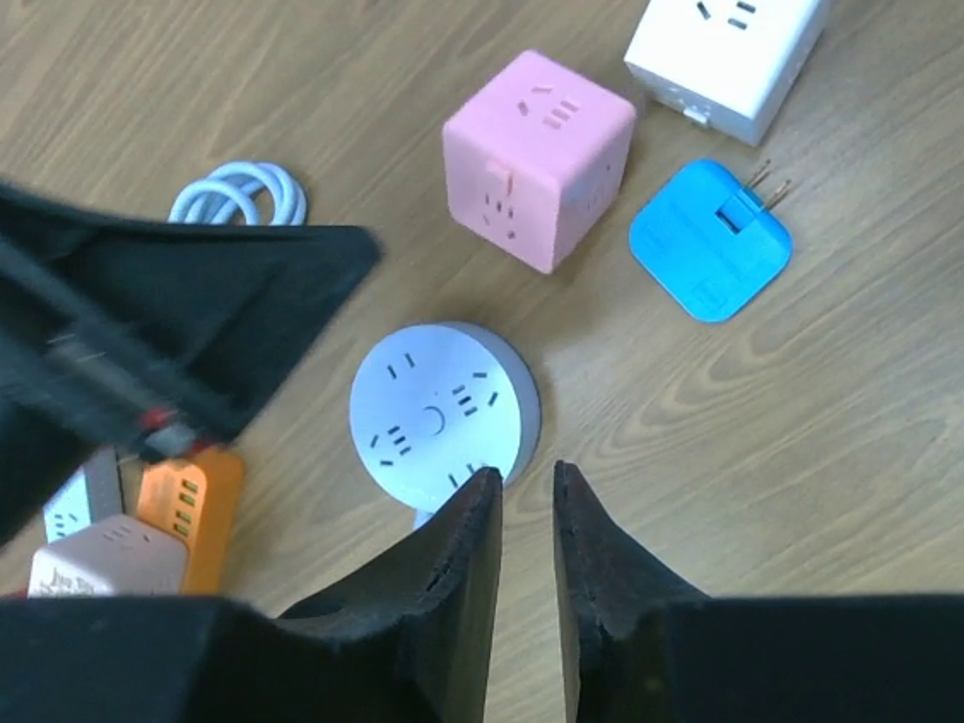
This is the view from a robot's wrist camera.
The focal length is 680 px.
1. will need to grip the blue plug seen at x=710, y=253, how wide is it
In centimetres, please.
Just about 6.5 centimetres.
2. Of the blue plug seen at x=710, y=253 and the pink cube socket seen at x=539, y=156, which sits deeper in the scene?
Probably the blue plug.
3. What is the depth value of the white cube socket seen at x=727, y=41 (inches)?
I'd estimate 10.0 inches.
